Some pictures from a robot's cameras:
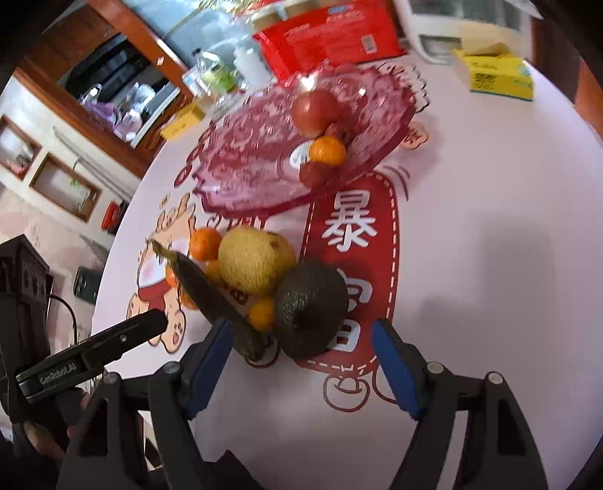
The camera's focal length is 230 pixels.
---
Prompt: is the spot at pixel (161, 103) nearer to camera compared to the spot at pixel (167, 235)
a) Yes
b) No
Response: b) No

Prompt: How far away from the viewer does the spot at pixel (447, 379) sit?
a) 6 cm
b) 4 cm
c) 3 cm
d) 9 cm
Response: a) 6 cm

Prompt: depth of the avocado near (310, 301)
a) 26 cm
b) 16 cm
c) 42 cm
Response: b) 16 cm

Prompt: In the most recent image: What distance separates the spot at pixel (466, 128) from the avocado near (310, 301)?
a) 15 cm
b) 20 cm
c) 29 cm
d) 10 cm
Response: c) 29 cm

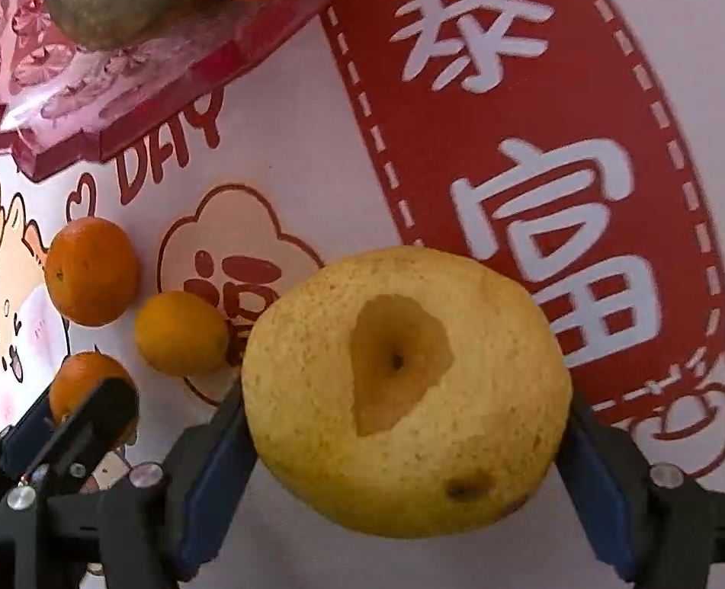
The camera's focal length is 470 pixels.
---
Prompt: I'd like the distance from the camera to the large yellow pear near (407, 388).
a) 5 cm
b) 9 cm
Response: b) 9 cm

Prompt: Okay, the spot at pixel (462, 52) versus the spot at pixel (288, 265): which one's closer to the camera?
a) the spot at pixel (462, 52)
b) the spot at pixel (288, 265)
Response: a) the spot at pixel (462, 52)

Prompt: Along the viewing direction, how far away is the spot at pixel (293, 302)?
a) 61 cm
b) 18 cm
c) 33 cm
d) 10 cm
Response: d) 10 cm

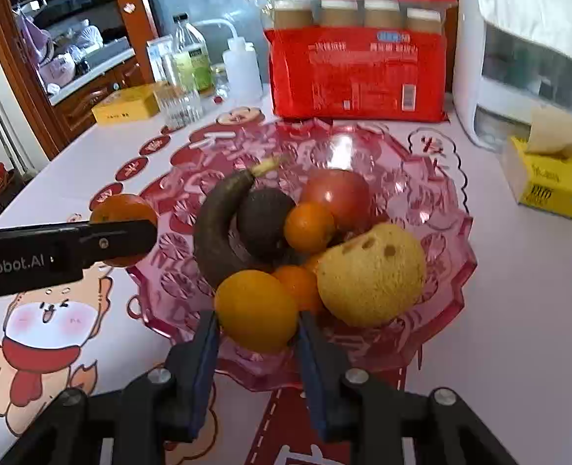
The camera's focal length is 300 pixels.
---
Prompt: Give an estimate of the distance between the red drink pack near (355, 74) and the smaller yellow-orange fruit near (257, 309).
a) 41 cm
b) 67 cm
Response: a) 41 cm

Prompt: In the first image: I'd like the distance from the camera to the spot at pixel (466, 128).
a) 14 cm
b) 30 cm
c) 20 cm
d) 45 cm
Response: c) 20 cm

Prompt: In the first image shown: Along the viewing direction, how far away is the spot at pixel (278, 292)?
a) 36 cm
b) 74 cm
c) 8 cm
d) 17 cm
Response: d) 17 cm

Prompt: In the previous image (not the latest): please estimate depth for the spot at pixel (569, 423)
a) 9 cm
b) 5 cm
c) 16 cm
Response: a) 9 cm

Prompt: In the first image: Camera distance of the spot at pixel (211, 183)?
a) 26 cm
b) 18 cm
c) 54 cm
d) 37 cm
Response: a) 26 cm

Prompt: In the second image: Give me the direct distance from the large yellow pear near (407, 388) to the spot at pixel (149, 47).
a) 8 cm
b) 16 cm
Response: b) 16 cm

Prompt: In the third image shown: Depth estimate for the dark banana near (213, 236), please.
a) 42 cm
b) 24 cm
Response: b) 24 cm

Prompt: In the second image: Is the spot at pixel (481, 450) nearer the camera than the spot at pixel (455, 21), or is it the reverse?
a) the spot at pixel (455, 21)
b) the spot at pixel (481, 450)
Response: b) the spot at pixel (481, 450)

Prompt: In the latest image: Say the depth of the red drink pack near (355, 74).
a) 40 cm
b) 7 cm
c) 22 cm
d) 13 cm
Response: a) 40 cm

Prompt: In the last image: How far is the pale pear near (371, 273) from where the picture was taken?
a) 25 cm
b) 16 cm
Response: b) 16 cm

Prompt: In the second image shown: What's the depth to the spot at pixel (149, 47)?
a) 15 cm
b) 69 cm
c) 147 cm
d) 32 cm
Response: a) 15 cm

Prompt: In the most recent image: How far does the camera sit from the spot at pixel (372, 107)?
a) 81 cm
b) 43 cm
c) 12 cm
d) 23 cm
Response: b) 43 cm

